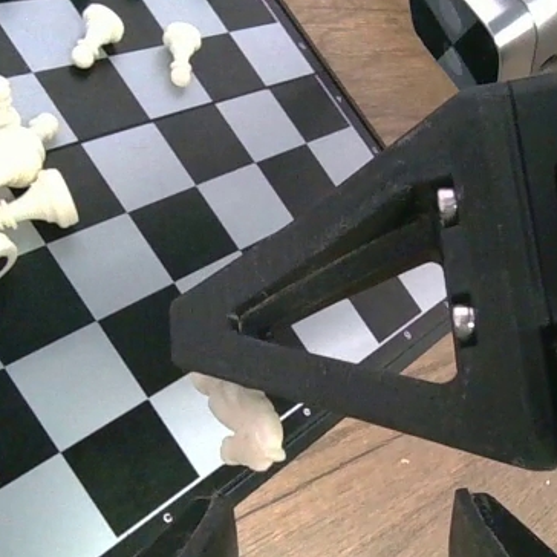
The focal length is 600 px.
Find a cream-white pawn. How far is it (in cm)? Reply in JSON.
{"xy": [106, 28], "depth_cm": 23.4}
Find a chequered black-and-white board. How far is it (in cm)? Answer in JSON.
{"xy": [31, 436], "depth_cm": 18.1}
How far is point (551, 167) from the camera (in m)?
0.096
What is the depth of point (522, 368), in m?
0.092
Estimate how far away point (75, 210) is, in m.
0.198
